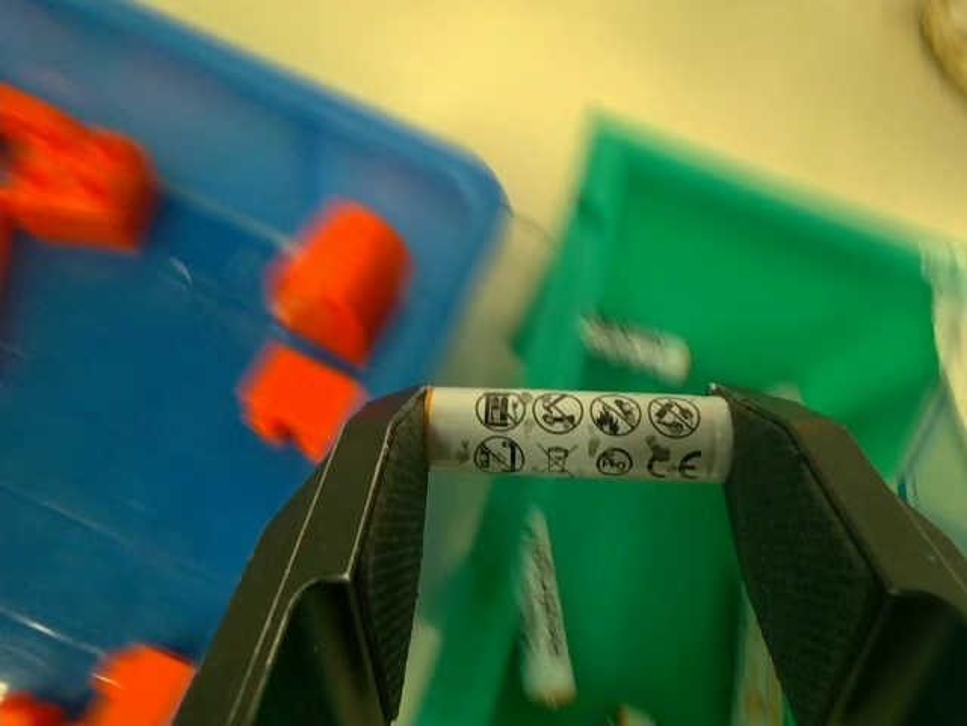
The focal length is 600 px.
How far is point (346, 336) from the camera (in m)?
0.188
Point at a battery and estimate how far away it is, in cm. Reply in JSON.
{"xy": [582, 433], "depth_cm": 9.2}
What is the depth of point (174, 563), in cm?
17.2
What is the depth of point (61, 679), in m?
0.155
